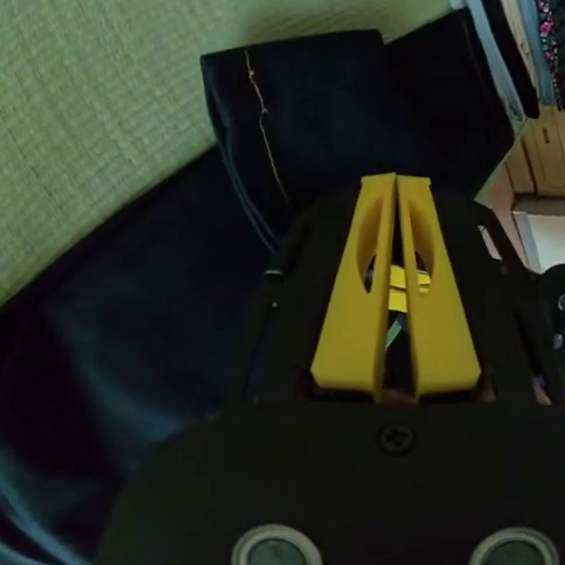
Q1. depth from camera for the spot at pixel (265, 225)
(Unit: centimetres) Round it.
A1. ~28 cm

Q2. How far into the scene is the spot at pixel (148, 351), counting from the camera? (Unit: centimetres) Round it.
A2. ~28 cm

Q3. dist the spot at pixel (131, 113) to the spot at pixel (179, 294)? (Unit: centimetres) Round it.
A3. ~15 cm

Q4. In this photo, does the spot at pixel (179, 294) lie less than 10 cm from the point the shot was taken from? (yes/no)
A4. No

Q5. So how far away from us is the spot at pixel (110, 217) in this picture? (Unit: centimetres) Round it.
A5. ~25 cm

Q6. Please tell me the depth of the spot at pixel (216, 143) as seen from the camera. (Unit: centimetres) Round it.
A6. ~27 cm

